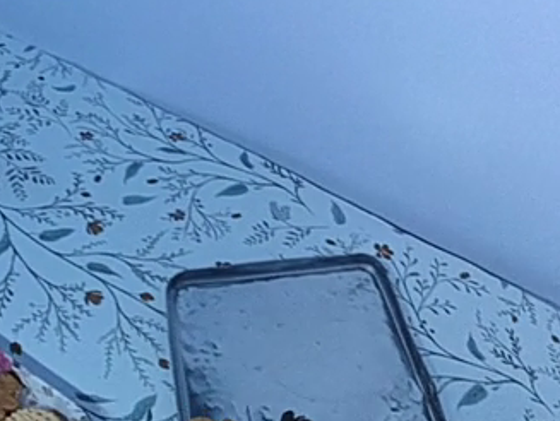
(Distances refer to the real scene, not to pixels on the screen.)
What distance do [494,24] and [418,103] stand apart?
9.8cm

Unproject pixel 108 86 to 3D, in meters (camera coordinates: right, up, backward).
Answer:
(-0.194, 0.141, -0.633)

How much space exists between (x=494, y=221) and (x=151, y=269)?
12.02 inches

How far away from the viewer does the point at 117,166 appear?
0.543 meters

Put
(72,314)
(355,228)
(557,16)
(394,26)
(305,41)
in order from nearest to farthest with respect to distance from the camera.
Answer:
(557,16), (72,314), (394,26), (305,41), (355,228)

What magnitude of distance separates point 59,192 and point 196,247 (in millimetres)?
140

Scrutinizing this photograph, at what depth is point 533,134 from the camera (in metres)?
0.446

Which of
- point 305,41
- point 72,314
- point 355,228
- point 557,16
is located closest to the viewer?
point 557,16

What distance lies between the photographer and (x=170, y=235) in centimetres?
49.7

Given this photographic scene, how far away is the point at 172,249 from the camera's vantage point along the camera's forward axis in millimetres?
486

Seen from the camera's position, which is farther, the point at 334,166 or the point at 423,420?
the point at 334,166

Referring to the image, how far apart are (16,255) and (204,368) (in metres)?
0.185

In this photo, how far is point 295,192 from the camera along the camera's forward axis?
0.558 m

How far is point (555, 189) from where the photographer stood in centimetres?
46.4

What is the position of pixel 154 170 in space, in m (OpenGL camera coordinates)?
(-0.120, 0.038, -0.549)

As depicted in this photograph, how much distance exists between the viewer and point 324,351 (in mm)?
437

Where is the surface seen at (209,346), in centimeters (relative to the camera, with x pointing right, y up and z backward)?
(-5.0, -10.1, -42.4)

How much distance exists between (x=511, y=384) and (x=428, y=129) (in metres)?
0.224

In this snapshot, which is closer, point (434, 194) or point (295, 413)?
point (295, 413)

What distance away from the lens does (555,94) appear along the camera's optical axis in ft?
1.368

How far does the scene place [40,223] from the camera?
18.84 inches

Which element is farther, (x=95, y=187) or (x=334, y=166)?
(x=334, y=166)

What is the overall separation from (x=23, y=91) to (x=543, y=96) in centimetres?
53.1
